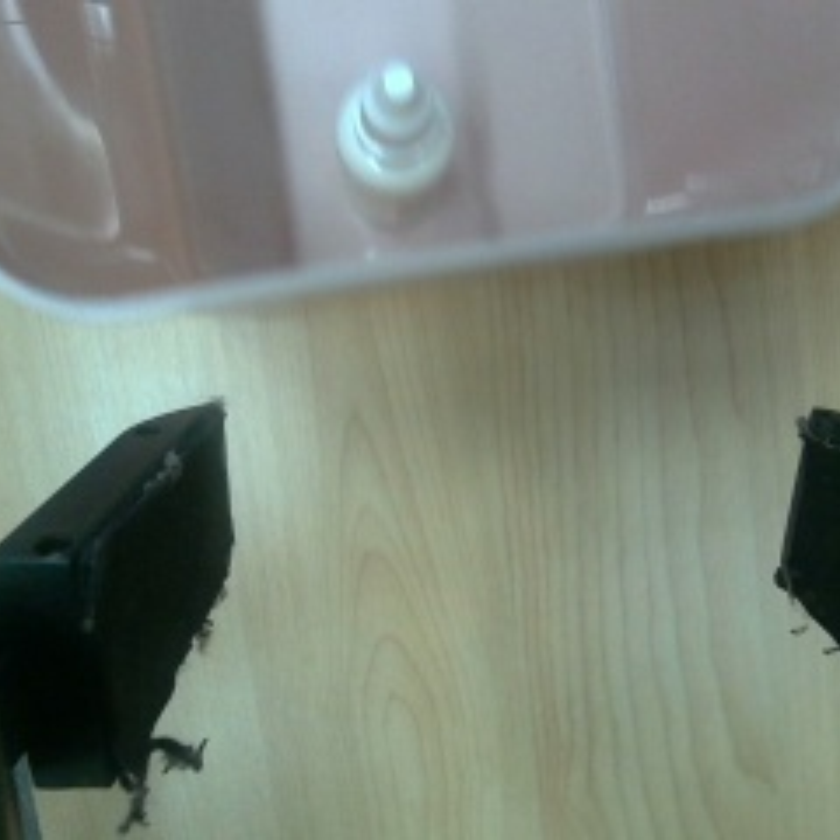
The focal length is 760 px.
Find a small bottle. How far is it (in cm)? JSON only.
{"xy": [393, 134], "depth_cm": 23.7}
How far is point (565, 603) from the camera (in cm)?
26.0
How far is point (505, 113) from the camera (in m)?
0.24
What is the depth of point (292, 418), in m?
0.25
